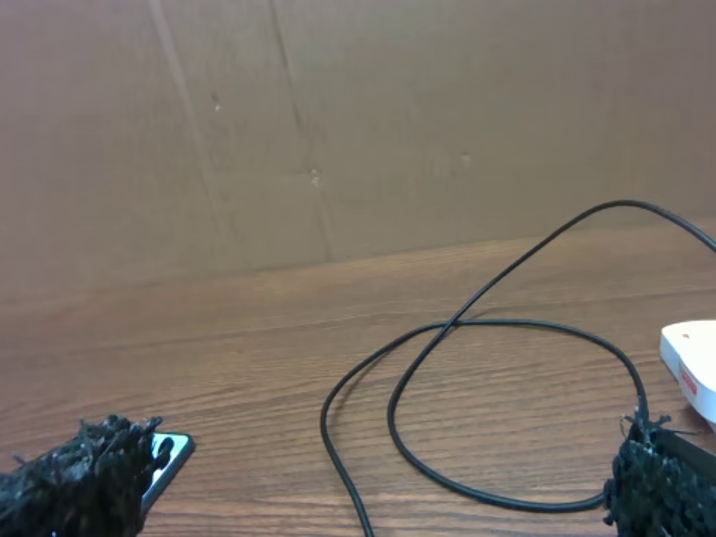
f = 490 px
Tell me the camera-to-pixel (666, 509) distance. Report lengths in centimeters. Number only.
7.7
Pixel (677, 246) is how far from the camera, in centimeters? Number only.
50.6
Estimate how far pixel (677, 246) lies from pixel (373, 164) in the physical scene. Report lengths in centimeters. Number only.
36.2
